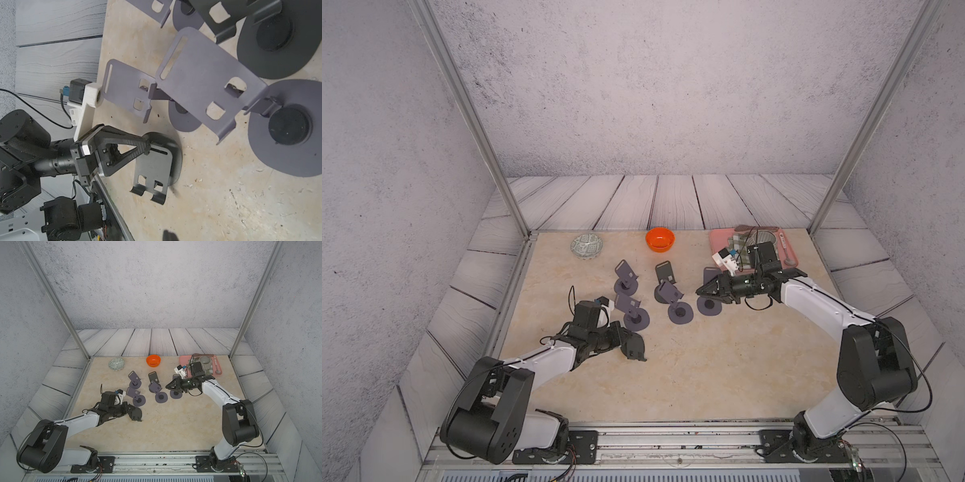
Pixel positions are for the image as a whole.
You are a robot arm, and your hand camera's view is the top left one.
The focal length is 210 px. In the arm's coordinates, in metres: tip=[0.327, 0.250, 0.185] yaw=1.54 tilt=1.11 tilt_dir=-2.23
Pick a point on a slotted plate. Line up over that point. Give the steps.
Slotted plate: at (156, 168)
Going straight down, the gripper lands at: (316, 191)
Offset right in the picture ≈ -0.198 m
Offset up in the picture ≈ -0.004 m
Picture right, in the arm's axes = (cos(yaw), sin(yaw)) = (cos(1.54), sin(1.54)) = (0.031, 1.000)
Picture up, in the arm's axes = (-sin(yaw), cos(yaw)) = (-1.000, 0.031)
Move = offset right * picture right + offset up * picture up = -0.198 * (0.031, 1.000) + (-0.004) * (-1.000, 0.031) = (-0.002, -0.198) m
New position = tip + move = (0.327, 0.250) + (-0.002, -0.198) = (0.325, 0.052) m
Distance to move = sqrt((-0.002)^2 + (-0.198)^2) = 0.198 m
Lined up before the move (within 0.02 m)? 0.198 >= 0.02, so no
